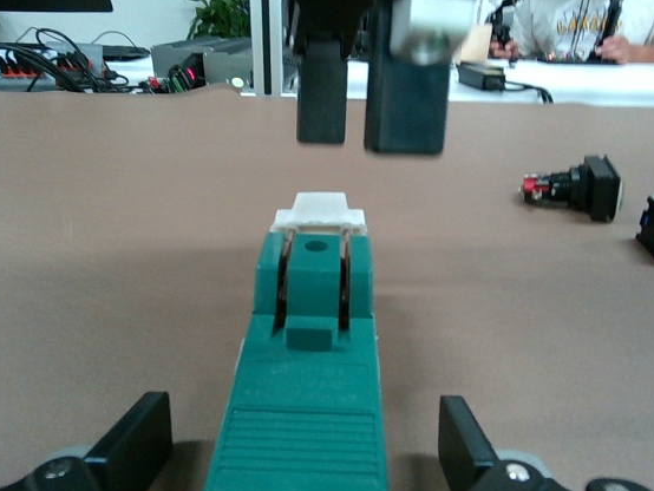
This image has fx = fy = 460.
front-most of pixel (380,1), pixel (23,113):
Pixel (380,1).
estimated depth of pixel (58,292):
22.3 centimetres.
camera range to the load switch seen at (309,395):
12.8 centimetres.
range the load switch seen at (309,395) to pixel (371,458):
2.5 centimetres.
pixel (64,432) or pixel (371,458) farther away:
Pixel (64,432).
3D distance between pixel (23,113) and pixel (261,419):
57.2 centimetres.
